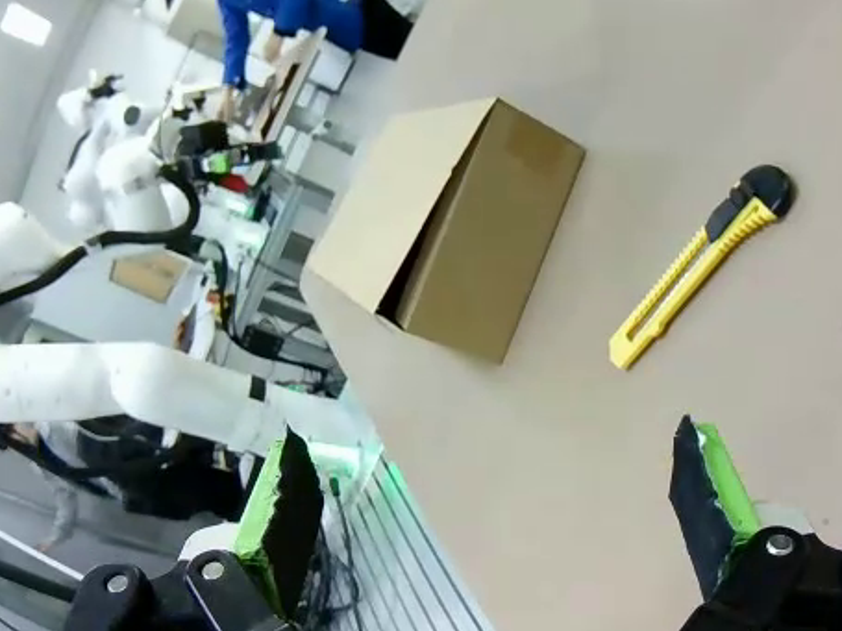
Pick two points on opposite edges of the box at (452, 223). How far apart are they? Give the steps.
True span ≈ 17.8 cm
Opposite edges: (397, 324), (516, 109)
Apparent span = √((516 - 397)² + (324 - 109)²) = 246 px
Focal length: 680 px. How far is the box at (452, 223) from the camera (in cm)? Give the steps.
Distance = focal length · true span / apparent span = 680 · 17.8 / 246 = 49.2 cm
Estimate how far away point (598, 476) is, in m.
0.380
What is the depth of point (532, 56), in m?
0.682
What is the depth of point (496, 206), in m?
0.482
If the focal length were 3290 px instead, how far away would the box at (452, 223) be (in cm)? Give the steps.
Distance = focal length · true span / apparent span = 3290 · 17.8 / 246 = 238.1 cm
